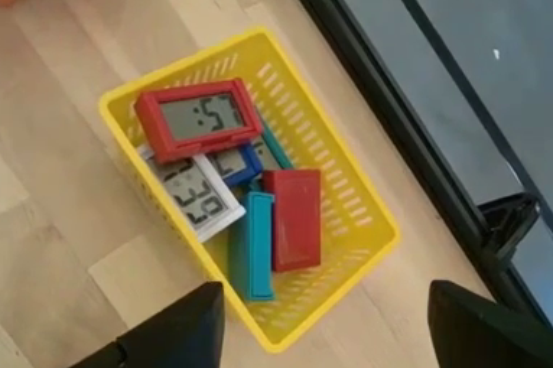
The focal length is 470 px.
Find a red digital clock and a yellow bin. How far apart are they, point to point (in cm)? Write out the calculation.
Red digital clock: at (198, 119), depth: about 25.0 cm
Yellow bin: at (250, 58), depth: about 28.3 cm
Offset across the image: about 5.1 cm
Depth offset = 28.3 - 25.0 = 3.3 cm
Total distance = sqrt(offset across the image^2 + depth offset^2) = sqrt(5.1^2 + 3.3^2) = 6.1 cm
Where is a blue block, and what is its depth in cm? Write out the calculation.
Location: (250, 231)
Opposite edges: (251, 192), (251, 300)
Apparent span = 300 - 192 = 108 px
Physical span: about 6.1 cm
Distance from the camera = focal length * physical span / apparent span = 470 * 6.1 / 108 = 26.5 cm
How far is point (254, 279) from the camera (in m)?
0.261
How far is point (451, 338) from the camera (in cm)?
9.3
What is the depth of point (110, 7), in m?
0.294
